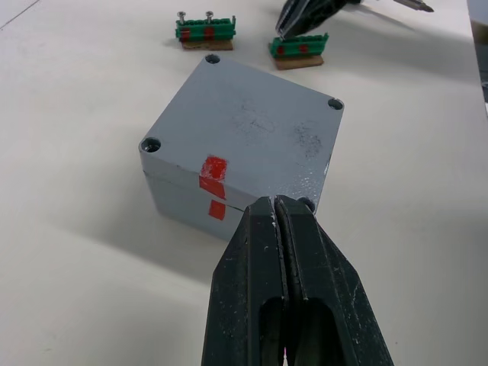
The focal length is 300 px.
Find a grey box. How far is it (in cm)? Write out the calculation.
Pixel: (236, 116)
Edge pixels: (155, 122), (323, 184)
Size in the image = sqrt((323 - 155)**2 + (184 - 122)**2) = 179 px
Real size ~ 7.4 cm
Depth = focal length * real size / size in the image = 300 * 7.4 / 179 = 12.4 cm
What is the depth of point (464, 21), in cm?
33.7
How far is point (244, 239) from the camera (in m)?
0.072
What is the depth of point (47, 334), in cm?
12.5
